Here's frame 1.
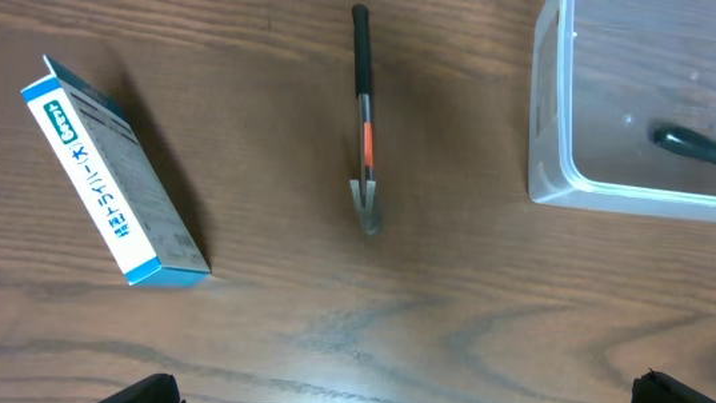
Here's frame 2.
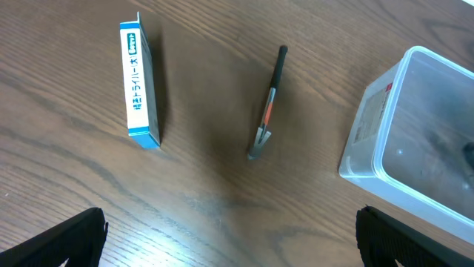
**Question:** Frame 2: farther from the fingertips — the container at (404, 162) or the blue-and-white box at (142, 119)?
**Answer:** The container

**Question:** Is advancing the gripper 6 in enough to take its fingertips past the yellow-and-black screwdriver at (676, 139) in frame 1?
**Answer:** No

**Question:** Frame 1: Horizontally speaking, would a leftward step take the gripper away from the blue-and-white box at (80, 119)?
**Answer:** No

